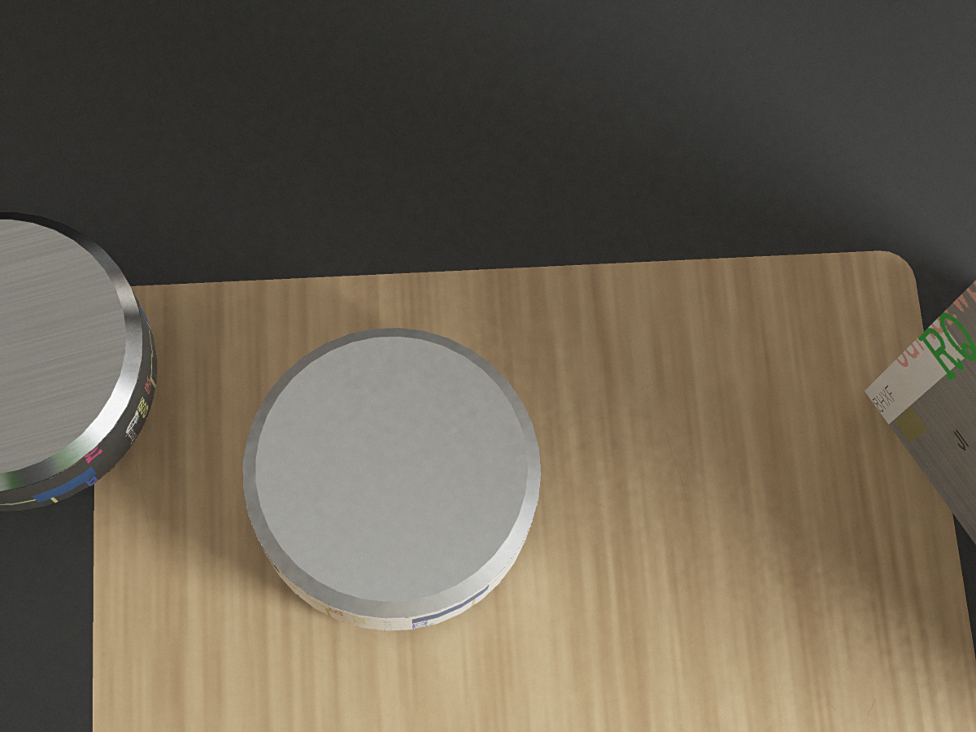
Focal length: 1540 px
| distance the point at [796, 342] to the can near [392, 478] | 14 cm |
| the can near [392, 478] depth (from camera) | 43 cm |
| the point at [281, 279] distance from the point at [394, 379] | 7 cm |
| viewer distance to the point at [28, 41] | 51 cm |
